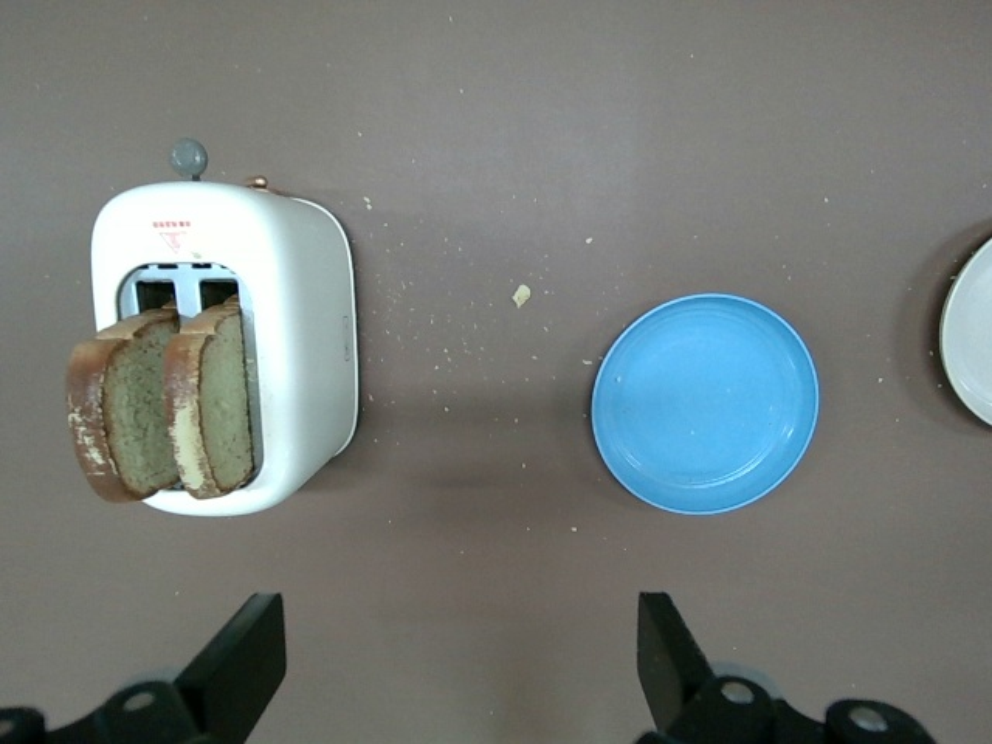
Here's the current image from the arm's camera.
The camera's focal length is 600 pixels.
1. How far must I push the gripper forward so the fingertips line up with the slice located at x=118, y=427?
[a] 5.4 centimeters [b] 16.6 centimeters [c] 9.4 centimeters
b
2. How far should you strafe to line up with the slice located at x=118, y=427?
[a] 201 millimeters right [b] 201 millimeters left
b
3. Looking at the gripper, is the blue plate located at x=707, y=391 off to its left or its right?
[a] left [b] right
b
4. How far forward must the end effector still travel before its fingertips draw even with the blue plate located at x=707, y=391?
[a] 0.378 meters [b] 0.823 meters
a
